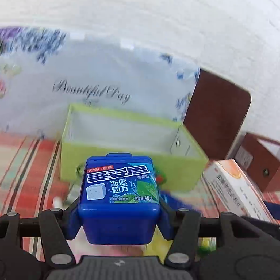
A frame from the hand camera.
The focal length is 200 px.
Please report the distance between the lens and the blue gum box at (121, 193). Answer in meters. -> 0.12 meters
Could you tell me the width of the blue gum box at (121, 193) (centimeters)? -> 5 centimeters
